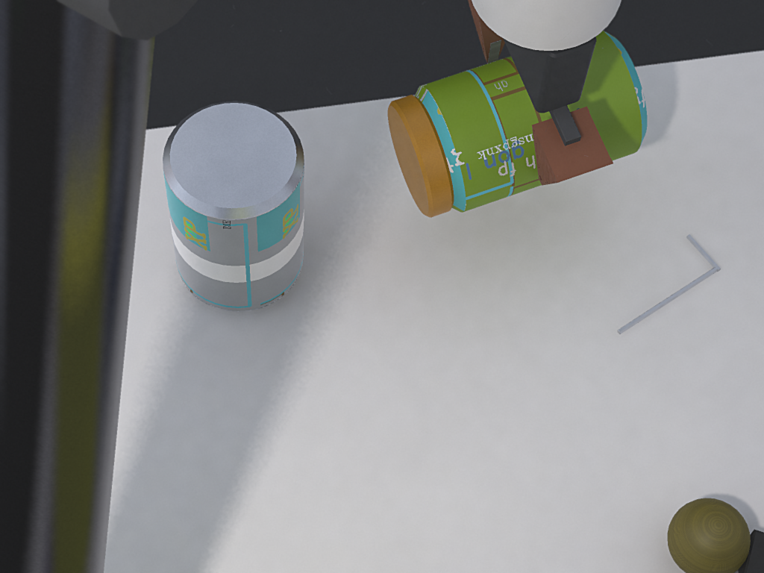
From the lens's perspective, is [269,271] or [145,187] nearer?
[269,271]

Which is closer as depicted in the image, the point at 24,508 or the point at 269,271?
the point at 24,508

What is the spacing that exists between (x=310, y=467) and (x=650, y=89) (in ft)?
1.098

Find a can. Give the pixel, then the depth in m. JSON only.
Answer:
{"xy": [236, 204], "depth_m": 0.782}

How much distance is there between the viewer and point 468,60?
5.724 feet

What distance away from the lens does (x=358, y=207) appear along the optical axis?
0.915 meters

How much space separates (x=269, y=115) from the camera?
0.810 meters

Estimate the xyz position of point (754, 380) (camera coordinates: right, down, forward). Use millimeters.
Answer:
(213, 54, 872)

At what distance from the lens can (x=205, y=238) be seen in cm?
80.5

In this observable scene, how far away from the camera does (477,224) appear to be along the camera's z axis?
91.3cm

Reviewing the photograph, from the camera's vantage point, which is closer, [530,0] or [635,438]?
[530,0]

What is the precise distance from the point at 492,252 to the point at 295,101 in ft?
2.749

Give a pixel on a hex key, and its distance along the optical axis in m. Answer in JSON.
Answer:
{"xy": [679, 292], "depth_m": 0.894}

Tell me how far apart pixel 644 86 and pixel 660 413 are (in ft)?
0.744

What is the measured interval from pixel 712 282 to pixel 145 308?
0.332 m

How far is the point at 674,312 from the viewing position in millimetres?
890

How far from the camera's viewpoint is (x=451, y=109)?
2.697ft

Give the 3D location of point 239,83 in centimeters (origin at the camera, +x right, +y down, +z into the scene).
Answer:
(-16.0, -22.8, 171.3)

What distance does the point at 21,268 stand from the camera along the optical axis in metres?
0.387
